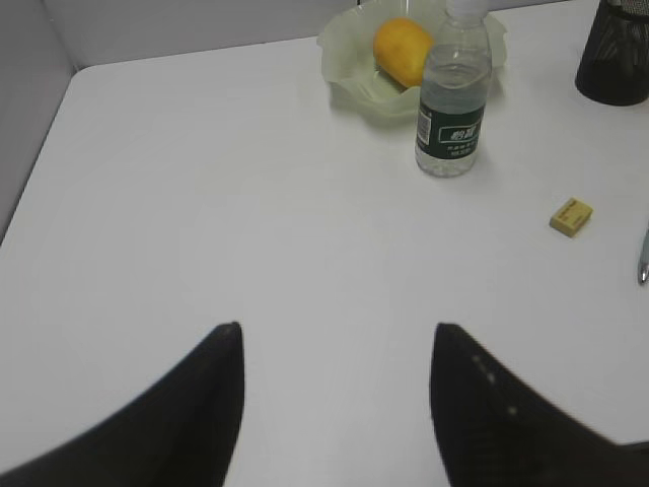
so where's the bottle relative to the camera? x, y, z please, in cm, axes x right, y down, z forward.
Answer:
[10.9, -11.9, 41.2]
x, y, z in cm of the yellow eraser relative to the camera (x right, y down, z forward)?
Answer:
[21.0, -0.7, 42.8]
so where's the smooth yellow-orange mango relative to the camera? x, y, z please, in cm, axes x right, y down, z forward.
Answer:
[8.6, -20.2, 55.9]
